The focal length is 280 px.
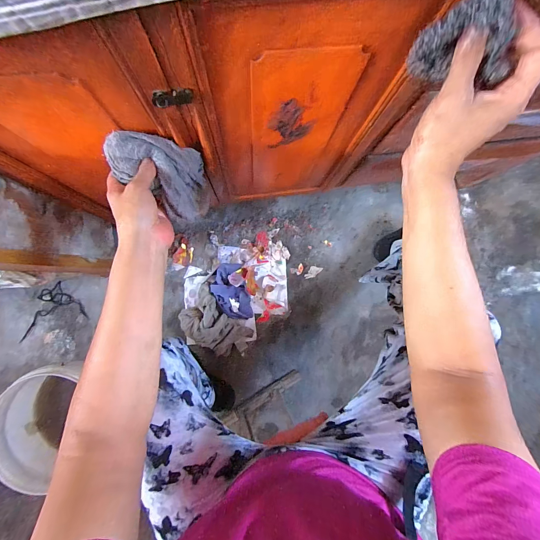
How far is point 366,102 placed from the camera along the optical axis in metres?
0.36

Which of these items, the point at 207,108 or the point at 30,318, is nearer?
the point at 207,108

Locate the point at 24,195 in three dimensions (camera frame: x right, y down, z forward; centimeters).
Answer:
(-42.9, -13.0, 47.6)

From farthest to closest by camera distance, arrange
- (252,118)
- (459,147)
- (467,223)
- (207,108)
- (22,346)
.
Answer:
1. (467,223)
2. (22,346)
3. (252,118)
4. (207,108)
5. (459,147)

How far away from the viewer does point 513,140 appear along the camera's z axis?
609 mm

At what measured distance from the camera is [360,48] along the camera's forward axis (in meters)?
0.27

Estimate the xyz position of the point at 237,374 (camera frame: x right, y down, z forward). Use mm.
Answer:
(-99, 309, 834)

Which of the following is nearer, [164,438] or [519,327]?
[164,438]

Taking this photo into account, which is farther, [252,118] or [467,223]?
[467,223]

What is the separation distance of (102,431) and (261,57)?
42.2cm

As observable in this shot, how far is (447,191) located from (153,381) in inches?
15.54

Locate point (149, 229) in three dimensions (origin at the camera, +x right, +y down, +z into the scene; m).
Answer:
(-0.145, -0.049, 0.330)

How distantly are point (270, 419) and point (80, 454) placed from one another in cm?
62.8

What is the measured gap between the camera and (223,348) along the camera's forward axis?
0.82 m

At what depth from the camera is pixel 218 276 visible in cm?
81.2

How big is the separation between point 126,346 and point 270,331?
567mm

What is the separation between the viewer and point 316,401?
33.37 inches

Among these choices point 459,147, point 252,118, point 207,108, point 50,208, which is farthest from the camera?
point 50,208

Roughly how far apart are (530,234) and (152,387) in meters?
1.14

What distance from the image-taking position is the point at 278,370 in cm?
85.1

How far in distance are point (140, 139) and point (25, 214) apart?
0.998 ft

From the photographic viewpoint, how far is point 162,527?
1.308 feet

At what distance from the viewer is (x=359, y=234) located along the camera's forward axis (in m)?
0.90
